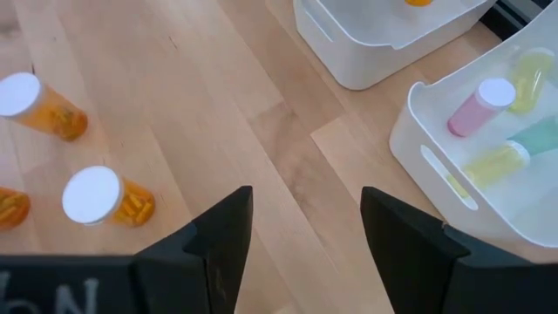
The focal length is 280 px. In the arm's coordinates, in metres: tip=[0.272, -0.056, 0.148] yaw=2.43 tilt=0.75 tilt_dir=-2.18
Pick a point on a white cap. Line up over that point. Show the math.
White cap: pixel (93, 191)
Where the gripper would land: (306, 244)
Gap right in the picture ~ -0.164 m
Gap up in the picture ~ 0.032 m
Picture right, in the arm's axes = (cos(yaw), sin(yaw)) = (cos(2.43), sin(2.43)) = (-0.757, 0.653)
Picture up, in the arm's axes = (-sin(yaw), cos(yaw)) = (-0.653, -0.757)
Move = gap right * picture right + gap up * picture up = -0.164 * (-0.757, 0.653) + 0.032 * (-0.653, -0.757) = (0.103, -0.131) m
Goal = tip + move = (0.272, -0.056) + (0.103, -0.131) = (0.375, -0.187) m
Distance to move = sqrt(0.103**2 + (-0.131)**2) = 0.167 m
Lined up before moving (within 0.02 m)? 0.167 >= 0.02, so no
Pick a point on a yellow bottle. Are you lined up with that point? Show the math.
Yellow bottle: pixel (535, 62)
Where the gripper would land: (306, 244)
Gap right in the picture ~ 0.231 m
Gap up in the picture ~ 0.169 m
Picture right, in the arm's axes = (cos(yaw), sin(yaw)) = (cos(2.43), sin(2.43)) = (-0.757, 0.653)
Picture up, in the arm's axes = (-sin(yaw), cos(yaw)) = (-0.653, -0.757)
Move = gap right * picture right + gap up * picture up = 0.231 * (-0.757, 0.653) + 0.169 * (-0.653, -0.757) = (-0.285, 0.023) m
Goal = tip + move = (0.272, -0.056) + (-0.285, 0.023) = (-0.013, -0.033) m
Distance to move = sqrt((-0.285)**2 + 0.023**2) = 0.286 m
Lined up (within 0.02 m)? 0.286 >= 0.02, so no
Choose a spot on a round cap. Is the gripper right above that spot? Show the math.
Round cap: pixel (20, 85)
Where the gripper would land: (306, 244)
Gap right in the picture ~ -0.264 m
Gap up in the picture ~ 0.134 m
Picture right, in the arm's axes = (cos(yaw), sin(yaw)) = (cos(2.43), sin(2.43)) = (-0.757, 0.653)
Picture up, in the arm's axes = (-sin(yaw), cos(yaw)) = (-0.653, -0.757)
Move = gap right * picture right + gap up * picture up = -0.264 * (-0.757, 0.653) + 0.134 * (-0.653, -0.757) = (0.112, -0.274) m
Goal = tip + move = (0.272, -0.056) + (0.112, -0.274) = (0.384, -0.330) m
Distance to move = sqrt(0.112**2 + (-0.274)**2) = 0.296 m
Lined up (within 0.02 m)? 0.296 >= 0.02, so no
